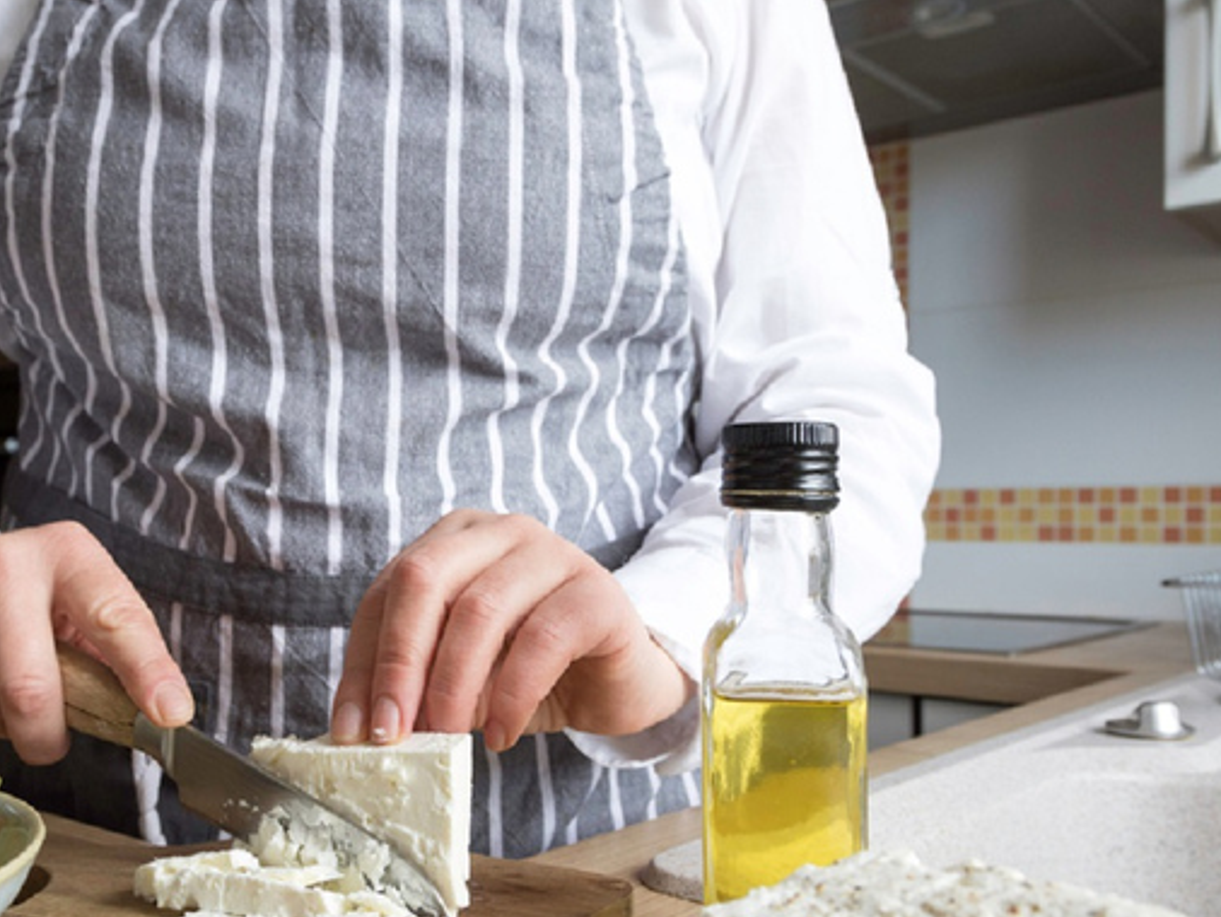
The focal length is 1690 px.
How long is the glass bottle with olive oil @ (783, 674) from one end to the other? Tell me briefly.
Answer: Around 0.184 m, longest side.
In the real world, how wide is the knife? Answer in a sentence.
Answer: It's about 0.031 m across.
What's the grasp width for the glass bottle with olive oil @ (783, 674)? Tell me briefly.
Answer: Looks like 0.064 m.
